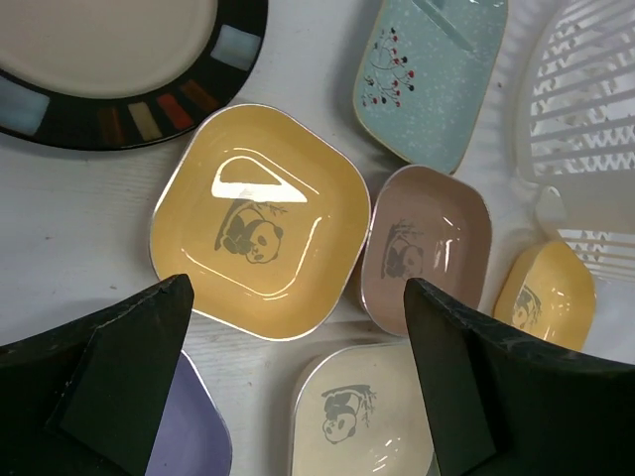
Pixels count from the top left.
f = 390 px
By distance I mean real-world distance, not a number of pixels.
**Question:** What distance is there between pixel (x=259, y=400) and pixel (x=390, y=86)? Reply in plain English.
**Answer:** Looks like 11.1 inches.

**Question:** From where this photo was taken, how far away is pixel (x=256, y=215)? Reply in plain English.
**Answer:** That's 11.5 inches.

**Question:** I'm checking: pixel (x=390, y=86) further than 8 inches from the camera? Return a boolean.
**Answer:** True

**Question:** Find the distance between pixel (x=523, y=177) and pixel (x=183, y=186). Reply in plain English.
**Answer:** Just about 14.3 inches.

